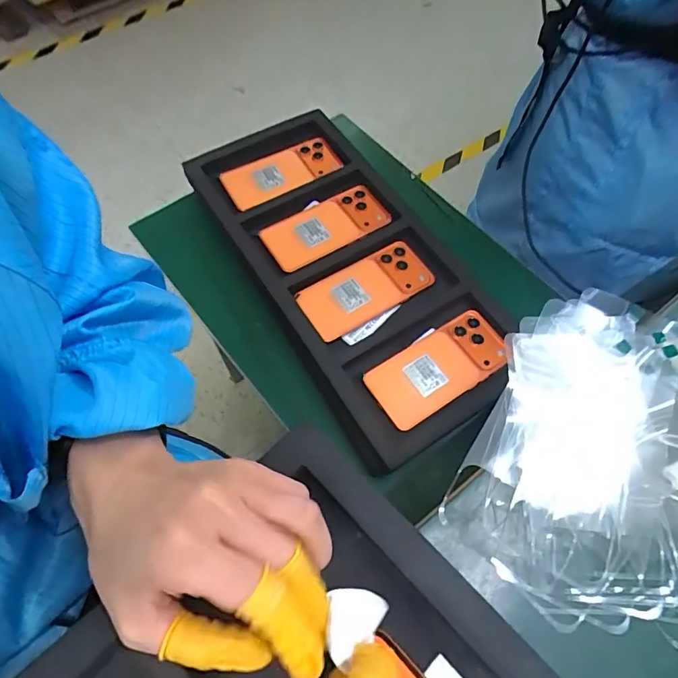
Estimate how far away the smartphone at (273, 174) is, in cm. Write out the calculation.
Opposite edges: (228, 195), (333, 150)
Actual size across the line of sight ≈ 15.6 cm
Size in pixels = √((333 − 228)² + (195 − 150)²) = 114 px
Focal length ≈ 460 px
Depth = focal length × actual size / size in pixels = 460 × 15.6 / 114 = 62.9 cm
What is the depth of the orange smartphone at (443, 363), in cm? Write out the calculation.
Opposite edges: (379, 406), (494, 330)
Actual size across the line of sight ≈ 15.2 cm
Size in pixels = √((494 − 379)² + (406 − 330)²) = 138 px
Depth = focal length × actual size / size in pixels = 460 × 15.2 / 138 = 50.7 cm
